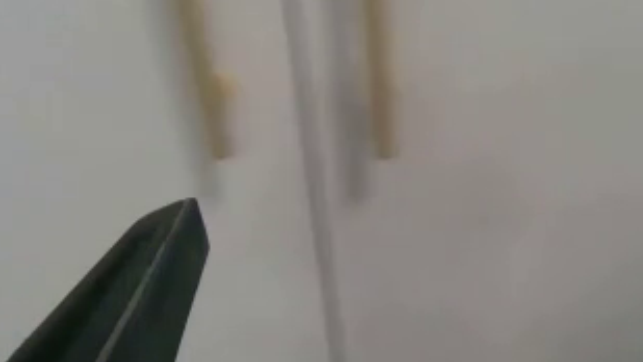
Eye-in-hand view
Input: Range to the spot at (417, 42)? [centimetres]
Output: About 32.8 centimetres.
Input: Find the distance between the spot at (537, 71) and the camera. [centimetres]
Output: About 32.9 centimetres.
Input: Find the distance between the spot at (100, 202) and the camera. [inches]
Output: About 16.0 inches.
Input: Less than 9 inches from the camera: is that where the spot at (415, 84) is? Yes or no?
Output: No.
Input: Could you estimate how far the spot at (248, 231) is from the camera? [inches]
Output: About 16.1 inches.
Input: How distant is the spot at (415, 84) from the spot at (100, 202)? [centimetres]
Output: About 19.4 centimetres.
